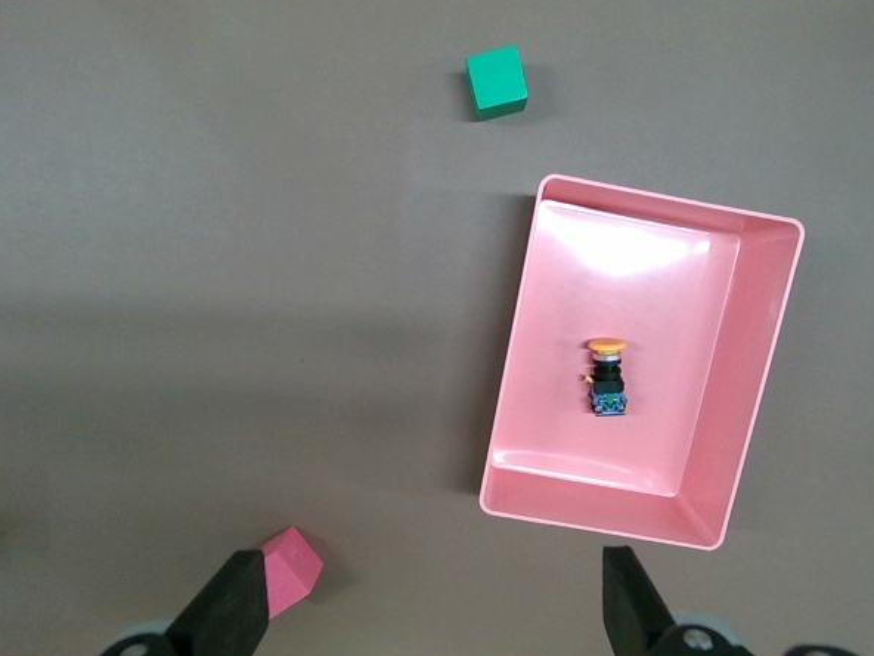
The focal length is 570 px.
How far do I need to slide sideways to line up with the tray at column 508, row 362?
a. left: 50 mm
b. right: 50 mm
b
how far ahead of the gripper tips is the tray at column 508, row 362 along its axis
a. 414 mm
b. 260 mm
a
